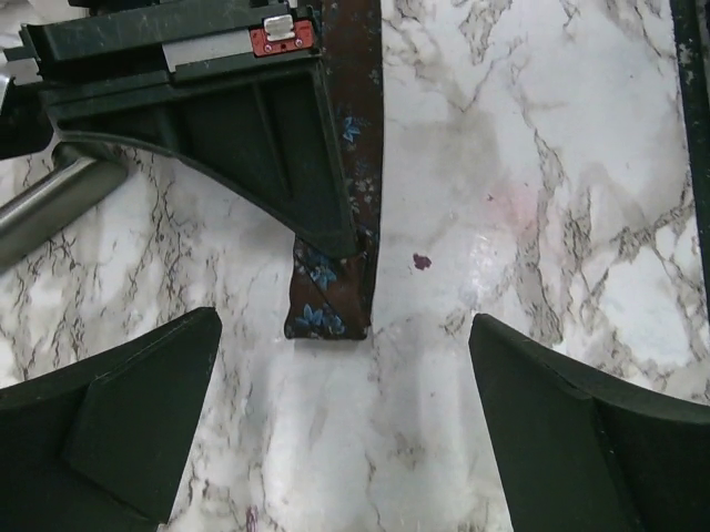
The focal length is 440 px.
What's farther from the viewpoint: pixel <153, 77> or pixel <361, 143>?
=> Pixel <361, 143>
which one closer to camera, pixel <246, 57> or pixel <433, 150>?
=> Pixel <246, 57>
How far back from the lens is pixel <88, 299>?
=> About 8.2 inches
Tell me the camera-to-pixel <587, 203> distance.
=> About 8.7 inches
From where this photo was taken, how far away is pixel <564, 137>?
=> About 9.1 inches
